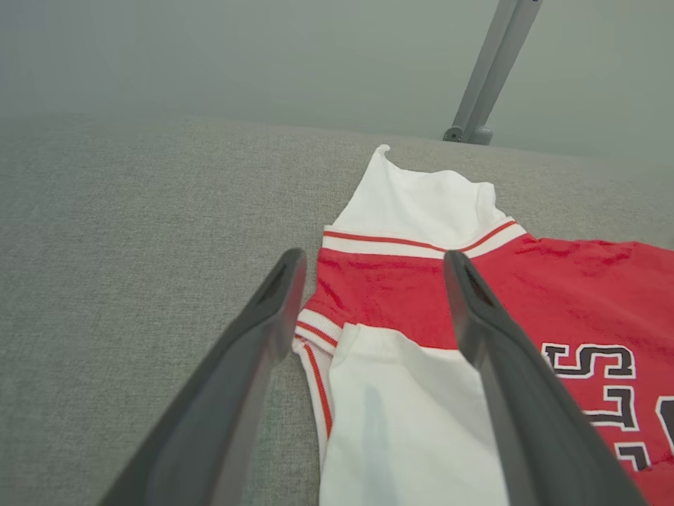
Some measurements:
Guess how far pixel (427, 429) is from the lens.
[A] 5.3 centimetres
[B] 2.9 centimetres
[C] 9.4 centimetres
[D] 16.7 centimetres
[D] 16.7 centimetres
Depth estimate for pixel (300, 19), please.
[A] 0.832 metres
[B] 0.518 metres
[B] 0.518 metres
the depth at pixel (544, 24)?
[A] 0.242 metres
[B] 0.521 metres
[B] 0.521 metres
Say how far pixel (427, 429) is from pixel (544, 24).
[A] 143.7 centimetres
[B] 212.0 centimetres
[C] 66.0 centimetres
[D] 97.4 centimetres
[C] 66.0 centimetres
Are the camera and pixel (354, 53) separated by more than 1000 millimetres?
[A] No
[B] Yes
[A] No
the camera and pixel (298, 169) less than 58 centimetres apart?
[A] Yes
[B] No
[A] Yes
